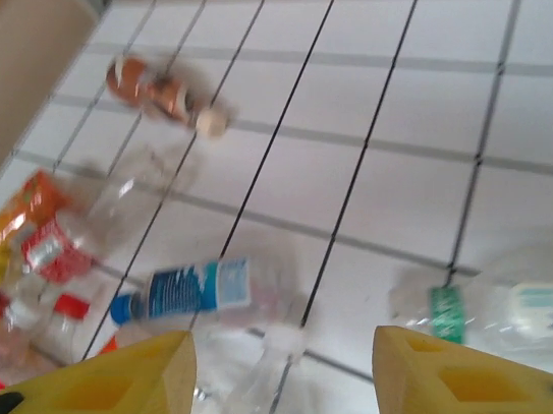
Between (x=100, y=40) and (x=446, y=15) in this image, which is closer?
(x=446, y=15)

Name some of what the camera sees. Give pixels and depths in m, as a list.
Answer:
- blue-labelled bottle (192, 289): 0.319 m

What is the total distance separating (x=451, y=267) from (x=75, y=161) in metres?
0.47

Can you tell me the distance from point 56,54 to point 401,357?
2.537 ft

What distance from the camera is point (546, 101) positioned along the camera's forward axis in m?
0.34

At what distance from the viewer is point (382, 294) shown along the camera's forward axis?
32.5cm

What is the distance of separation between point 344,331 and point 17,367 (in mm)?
305

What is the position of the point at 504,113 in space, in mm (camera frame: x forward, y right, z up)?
(353, 201, 83)

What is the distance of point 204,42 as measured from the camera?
0.54 meters

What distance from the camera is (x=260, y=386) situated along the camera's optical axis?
32.8 cm

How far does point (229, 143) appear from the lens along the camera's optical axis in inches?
17.61

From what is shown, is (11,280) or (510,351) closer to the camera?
(510,351)

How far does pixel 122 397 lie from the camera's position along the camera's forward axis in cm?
6.3

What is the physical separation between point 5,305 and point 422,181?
0.43 meters

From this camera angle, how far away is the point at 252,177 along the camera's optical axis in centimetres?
41.7

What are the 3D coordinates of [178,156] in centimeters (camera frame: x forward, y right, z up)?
(46.5, -11.3, 5.9)

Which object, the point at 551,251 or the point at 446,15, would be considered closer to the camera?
the point at 551,251

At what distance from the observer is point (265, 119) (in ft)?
1.46
